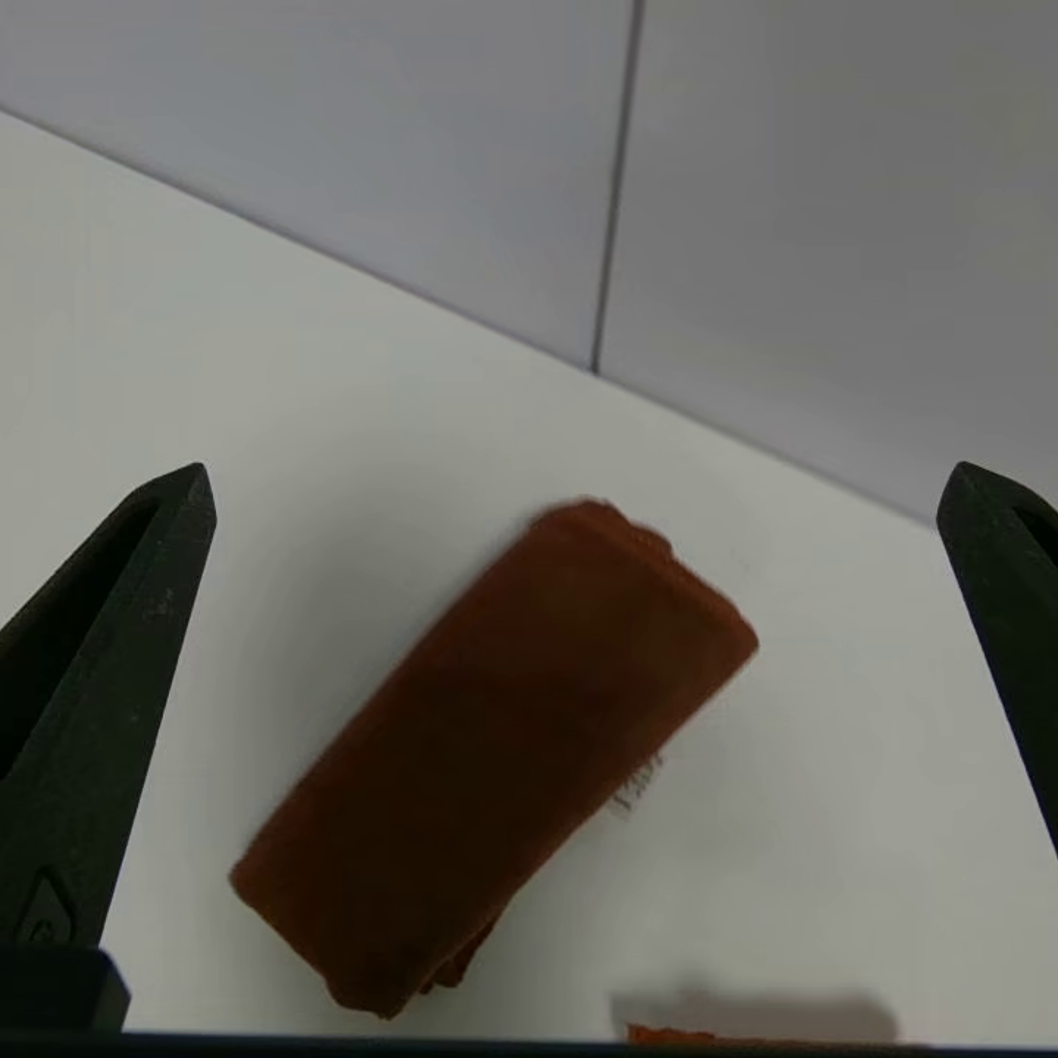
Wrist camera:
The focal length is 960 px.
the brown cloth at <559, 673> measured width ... 8.8 centimetres
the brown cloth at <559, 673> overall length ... 19.4 centimetres
